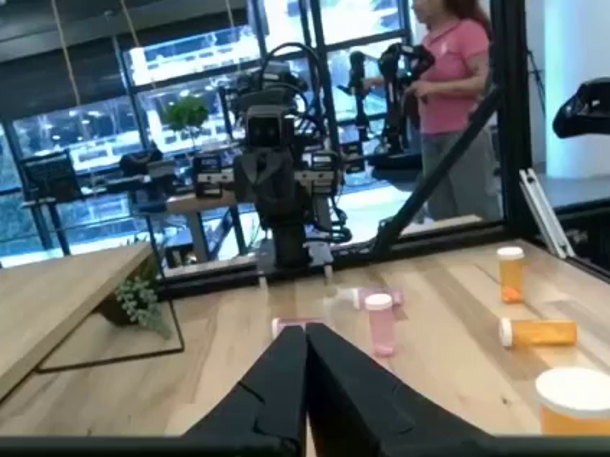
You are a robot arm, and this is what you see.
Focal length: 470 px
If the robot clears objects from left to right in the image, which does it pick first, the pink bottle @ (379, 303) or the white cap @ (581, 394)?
the pink bottle
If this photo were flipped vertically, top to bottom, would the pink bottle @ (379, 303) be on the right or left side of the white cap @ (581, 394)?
left
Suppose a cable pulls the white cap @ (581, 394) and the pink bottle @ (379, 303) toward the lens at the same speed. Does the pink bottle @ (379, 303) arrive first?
no
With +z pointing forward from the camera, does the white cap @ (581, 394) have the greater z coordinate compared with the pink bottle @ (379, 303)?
no
